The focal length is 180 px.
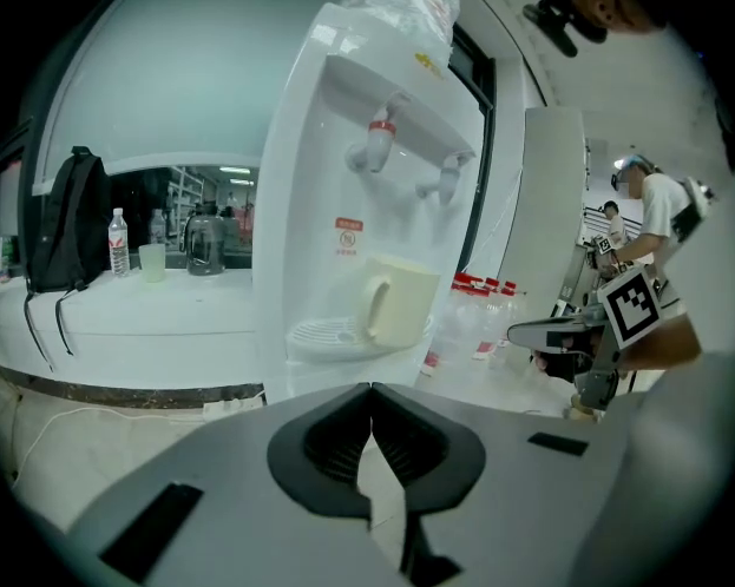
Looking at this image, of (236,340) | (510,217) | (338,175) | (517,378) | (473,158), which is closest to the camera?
(338,175)

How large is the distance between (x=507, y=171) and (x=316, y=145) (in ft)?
4.789

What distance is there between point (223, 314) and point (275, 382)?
0.313m

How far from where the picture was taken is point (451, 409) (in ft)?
0.232

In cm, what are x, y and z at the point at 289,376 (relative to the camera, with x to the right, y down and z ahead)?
(-9.2, 9.9, 19.0)

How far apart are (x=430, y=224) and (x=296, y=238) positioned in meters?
0.197

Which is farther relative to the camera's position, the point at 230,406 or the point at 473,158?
the point at 230,406

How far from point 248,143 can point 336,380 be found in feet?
2.790

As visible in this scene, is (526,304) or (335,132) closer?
(335,132)

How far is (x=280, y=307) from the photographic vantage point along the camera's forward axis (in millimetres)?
162

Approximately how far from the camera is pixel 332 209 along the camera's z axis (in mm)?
180

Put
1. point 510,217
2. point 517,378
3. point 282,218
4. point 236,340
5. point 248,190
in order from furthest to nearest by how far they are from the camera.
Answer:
1. point 510,217
2. point 517,378
3. point 248,190
4. point 236,340
5. point 282,218

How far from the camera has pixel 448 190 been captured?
197 mm

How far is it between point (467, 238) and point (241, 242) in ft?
4.793

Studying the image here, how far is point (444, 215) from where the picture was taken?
0.257 meters

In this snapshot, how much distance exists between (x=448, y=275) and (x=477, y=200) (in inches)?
49.73

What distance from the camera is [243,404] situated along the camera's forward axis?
0.434 meters

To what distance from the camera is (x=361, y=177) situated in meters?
0.182

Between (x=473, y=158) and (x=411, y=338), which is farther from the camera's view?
(x=473, y=158)

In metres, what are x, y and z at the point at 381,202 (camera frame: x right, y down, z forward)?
(0.017, -0.113, 0.206)

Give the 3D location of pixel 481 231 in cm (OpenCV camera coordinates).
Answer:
(83.2, -45.2, 113.1)

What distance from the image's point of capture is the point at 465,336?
53.2cm

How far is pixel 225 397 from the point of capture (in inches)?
16.71
